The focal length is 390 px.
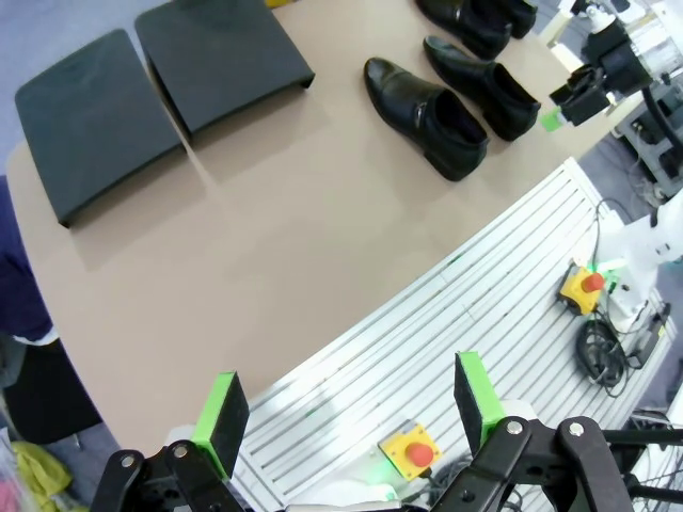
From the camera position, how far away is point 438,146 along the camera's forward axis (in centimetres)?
56.7

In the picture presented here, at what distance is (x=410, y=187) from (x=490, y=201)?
5.78 inches

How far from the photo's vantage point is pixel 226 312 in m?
0.505

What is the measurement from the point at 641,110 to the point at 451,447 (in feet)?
7.959

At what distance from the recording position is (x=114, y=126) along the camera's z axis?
46.1cm

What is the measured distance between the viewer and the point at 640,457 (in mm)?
591

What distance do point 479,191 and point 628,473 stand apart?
701 mm

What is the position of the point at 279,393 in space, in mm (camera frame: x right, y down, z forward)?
(-107, 220, 622)

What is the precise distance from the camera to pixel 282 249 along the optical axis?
541mm

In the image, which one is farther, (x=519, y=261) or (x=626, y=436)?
(x=519, y=261)

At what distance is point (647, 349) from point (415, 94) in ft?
2.624

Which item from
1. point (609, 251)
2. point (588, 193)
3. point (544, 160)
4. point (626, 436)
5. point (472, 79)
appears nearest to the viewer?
point (626, 436)

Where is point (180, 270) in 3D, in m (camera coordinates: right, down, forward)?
(-0.225, 0.012, 0.508)

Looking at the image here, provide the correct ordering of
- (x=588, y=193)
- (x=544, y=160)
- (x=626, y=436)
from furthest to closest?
(x=588, y=193) → (x=544, y=160) → (x=626, y=436)

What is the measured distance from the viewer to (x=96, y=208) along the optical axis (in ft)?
1.660

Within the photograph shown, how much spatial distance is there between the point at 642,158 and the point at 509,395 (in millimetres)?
2203

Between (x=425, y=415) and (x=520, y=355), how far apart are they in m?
0.233

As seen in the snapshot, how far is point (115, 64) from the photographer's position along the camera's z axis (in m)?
0.461

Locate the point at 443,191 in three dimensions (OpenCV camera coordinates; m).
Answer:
(0.164, -0.115, 0.612)

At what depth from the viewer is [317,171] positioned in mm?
582

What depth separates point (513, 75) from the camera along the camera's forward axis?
729 mm

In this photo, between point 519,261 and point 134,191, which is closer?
point 134,191
